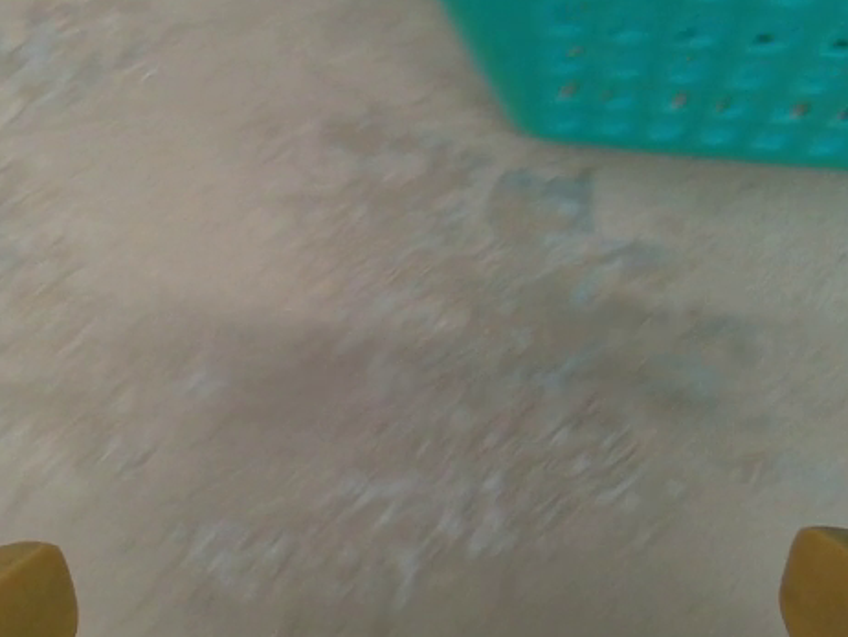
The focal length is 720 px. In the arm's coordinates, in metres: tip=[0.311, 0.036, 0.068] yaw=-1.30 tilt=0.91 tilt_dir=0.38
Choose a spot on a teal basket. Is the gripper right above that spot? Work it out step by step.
Teal basket: at (812, 17)
Where the gripper would land: (456, 592)
Offset right in the image ≈ 0.061 m
Offset up in the image ≈ 0.073 m
Image right, in the arm's axes = (cos(yaw), sin(yaw)) = (cos(-1.30), sin(-1.30)) = (0.267, -0.964)
Image up, in the arm's axes = (-sin(yaw), cos(yaw)) = (0.964, 0.267)
Move = offset right * image right + offset up * image up = 0.061 * (0.267, -0.964) + 0.073 * (0.964, 0.267) = (0.087, -0.039) m
Target = tip + move = (0.311, 0.036) + (0.087, -0.039) = (0.398, -0.003) m
Length of the move = sqrt(0.087^2 + (-0.039)^2) = 0.095 m
Lined up (within 0.02 m)? 0.095 >= 0.02, so no
